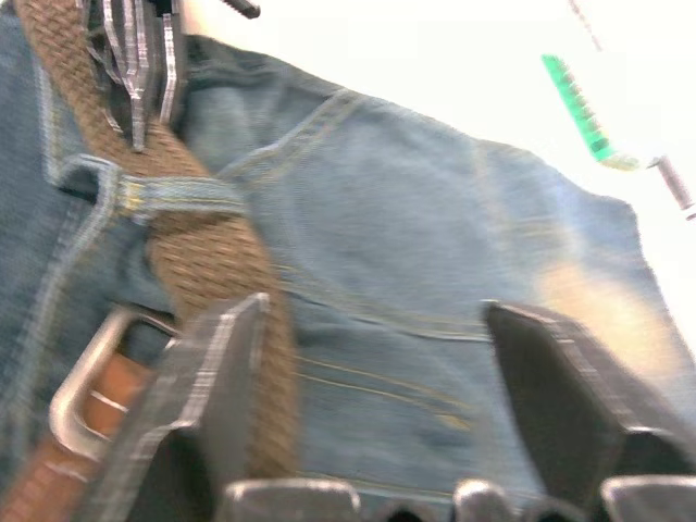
The spot at pixel (608, 187) to the buckle at (92, 371), how far?
1. 46.5 cm 2. 22.5 cm
1.
In this picture, how far from the camera is the buckle at (92, 371)?
1. 7.8 cm 2. 11.6 cm
2.
Let me check the distance from the spot at pixel (636, 287) to the spot at pixel (674, 320).
1. 4.9 cm 2. 2.4 cm
1.
Which is farther from the spot the photo was taken from, the spot at pixel (495, 76) or the spot at pixel (584, 288)?
1. the spot at pixel (495, 76) 2. the spot at pixel (584, 288)
1.
